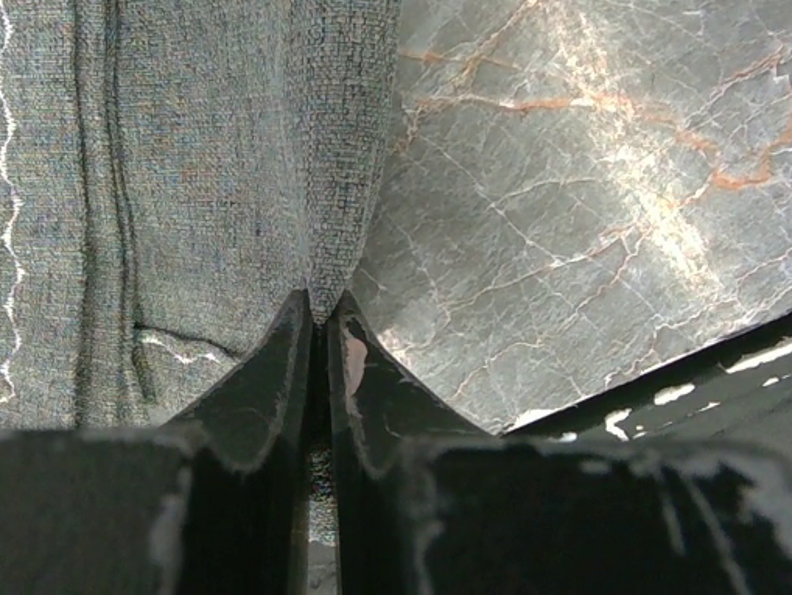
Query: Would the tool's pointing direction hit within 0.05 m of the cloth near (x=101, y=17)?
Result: no
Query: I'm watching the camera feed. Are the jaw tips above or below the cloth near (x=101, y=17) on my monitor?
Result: below
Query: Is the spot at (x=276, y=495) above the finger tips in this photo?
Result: no
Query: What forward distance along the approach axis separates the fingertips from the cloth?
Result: 0.066 m
